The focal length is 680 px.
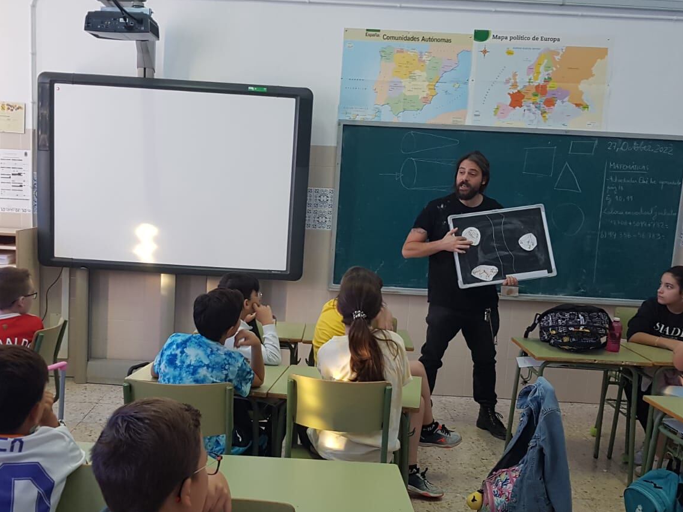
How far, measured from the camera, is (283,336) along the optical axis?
3799mm

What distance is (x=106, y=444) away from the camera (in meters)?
1.03

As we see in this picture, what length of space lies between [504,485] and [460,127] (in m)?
3.15

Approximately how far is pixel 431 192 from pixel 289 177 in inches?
41.4

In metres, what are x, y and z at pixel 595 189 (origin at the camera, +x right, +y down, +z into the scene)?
(1.84, -0.48, 5.12)

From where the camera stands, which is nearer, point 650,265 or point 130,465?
point 130,465

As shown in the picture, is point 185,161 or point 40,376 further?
point 185,161

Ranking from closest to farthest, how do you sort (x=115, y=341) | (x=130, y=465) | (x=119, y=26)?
(x=130, y=465)
(x=119, y=26)
(x=115, y=341)

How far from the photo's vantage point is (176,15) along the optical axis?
492 centimetres

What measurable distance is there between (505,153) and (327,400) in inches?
126

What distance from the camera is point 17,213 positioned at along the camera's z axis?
194 inches

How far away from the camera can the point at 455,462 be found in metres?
3.83

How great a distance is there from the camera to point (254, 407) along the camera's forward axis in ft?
8.94

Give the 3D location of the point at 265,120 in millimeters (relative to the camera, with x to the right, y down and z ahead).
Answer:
(-546, -965, 4867)

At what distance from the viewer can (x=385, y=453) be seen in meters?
2.49

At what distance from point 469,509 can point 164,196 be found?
3024mm

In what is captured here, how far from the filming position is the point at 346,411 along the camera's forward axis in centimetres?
241

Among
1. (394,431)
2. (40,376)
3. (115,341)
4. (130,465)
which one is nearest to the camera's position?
(130,465)

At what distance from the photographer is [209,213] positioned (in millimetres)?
4923

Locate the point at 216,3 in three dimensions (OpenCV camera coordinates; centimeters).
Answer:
(-90, -182, 493)

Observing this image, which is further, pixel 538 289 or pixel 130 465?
pixel 538 289

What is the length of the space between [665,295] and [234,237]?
9.18 feet

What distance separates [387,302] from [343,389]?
2.80 meters
